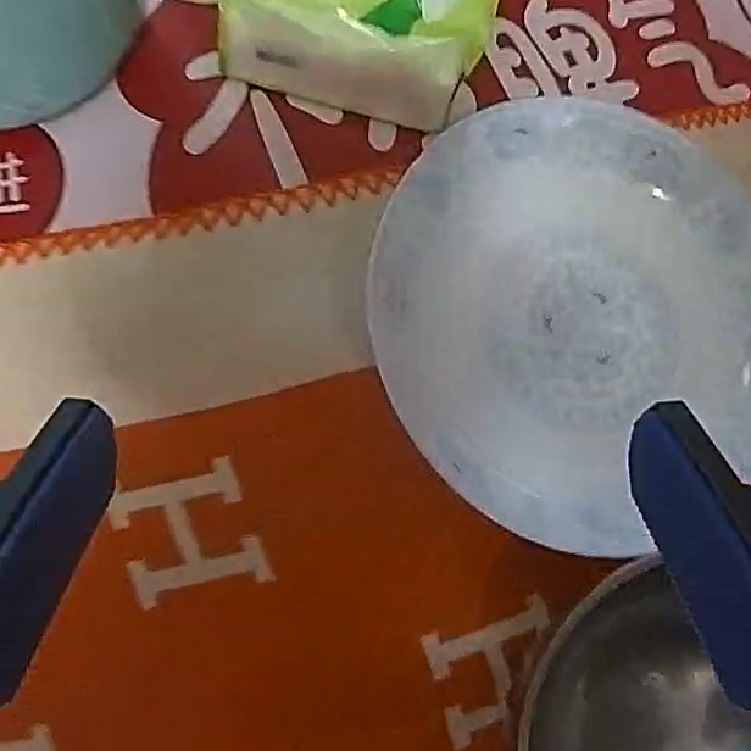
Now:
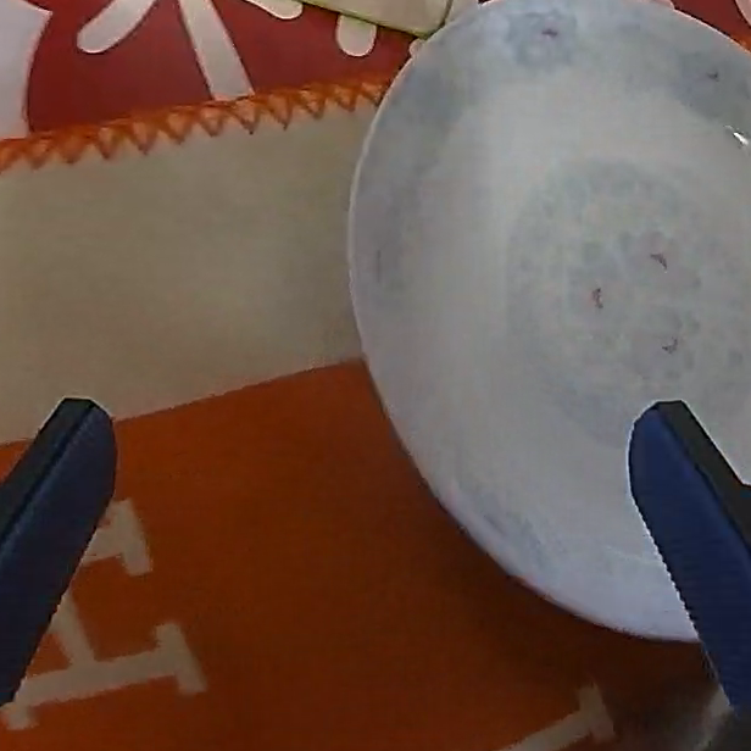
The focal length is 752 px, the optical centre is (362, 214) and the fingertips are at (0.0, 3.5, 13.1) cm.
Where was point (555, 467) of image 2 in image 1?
[517, 444]
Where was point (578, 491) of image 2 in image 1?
[528, 457]
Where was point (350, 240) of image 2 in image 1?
[369, 289]
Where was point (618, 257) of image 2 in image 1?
[567, 294]
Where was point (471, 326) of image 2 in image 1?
[456, 346]
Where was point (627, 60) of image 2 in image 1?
[582, 148]
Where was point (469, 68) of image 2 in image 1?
[458, 163]
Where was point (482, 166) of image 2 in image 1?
[467, 233]
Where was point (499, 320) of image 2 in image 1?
[476, 341]
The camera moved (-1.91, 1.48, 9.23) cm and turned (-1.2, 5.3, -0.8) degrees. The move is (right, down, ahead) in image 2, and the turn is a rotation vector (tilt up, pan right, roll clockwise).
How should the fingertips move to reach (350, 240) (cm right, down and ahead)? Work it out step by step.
Match in image 1: (369, 289)
Lens distortion: small
Corrected for the turn = (369, 289) rotated by (1.2, -5.3, 0.8) degrees = (298, 273)
Disparity in x = 298 - 350 = -52 px
Pixels from centre = 298 - 362 = -64 px
Depth = (focal length * move right - pixels from centre * move ahead) / disparity = (752 * (-1.91) - (-64) * 9.23) / (-52) = (-1436.32 - (-590.72)) / (-52) = -845.6 / (-52) = 16.3 cm
Right of the camera = (x - centre x) * depth / focal length = (350 - 362) * 16.3 / 752 = -0.3 cm
Down from the camera = (y - centre y) * depth / focal length = (240 - 214) * 16.3 / 752 = 0.6 cm
From the fingertips = (right, down, depth) - fingertips = (-0.3, 0.6, 16.3) - (0.0, 3.5, 13.1) = (-0.3, -2.9, 3.2) cm
Between the fingers? no
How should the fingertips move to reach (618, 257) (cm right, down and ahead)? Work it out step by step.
Match in image 1: (567, 294)
Lens distortion: small
Corrected for the turn = (567, 294) rotated by (1.2, -5.3, 0.8) degrees = (493, 279)
Disparity in x = 493 - 618 = -125 px
Pixels from centre = 493 - 362 = 131 px
Depth = (focal length * move right - pixels from centre * move ahead) / disparity = (752 * (-1.91) - 131 * 9.23) / (-125) = (-1436.32 - 1209.13) / (-125) = -2645.45 / (-125) = 21.2 cm
Right of the camera ~ 7.5 cm
Down from the camera ~ 1.3 cm
From the fingertips = (right, down, depth) - fingertips = (7.5, 1.3, 21.2) - (0.0, 3.5, 13.1) = (7.5, -2.2, 8.1) cm
Between the fingers? no
